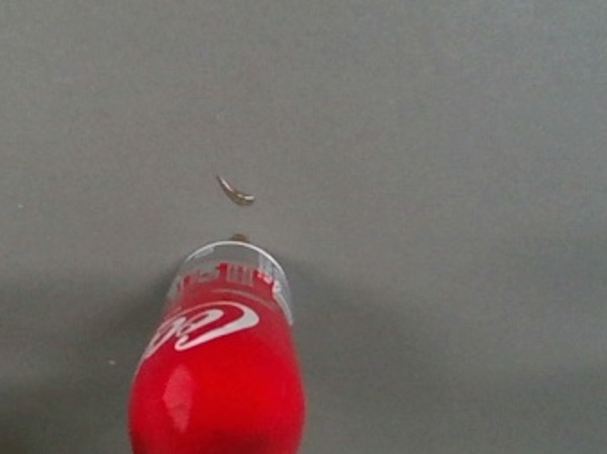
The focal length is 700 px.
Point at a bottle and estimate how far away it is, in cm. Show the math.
Position in the image: (217, 391)
Endpoints: (135, 449), (297, 453)
Size in pixels = √((297 − 135)² + (453 − 449)²) = 162 px
Physical size ≈ 4.3 cm
Depth = focal length × physical size ÷ size in pixels = 700 × 4.3 ÷ 162 = 18.6 cm
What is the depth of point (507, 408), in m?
0.321
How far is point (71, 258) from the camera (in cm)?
30.5
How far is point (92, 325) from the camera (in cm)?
31.3
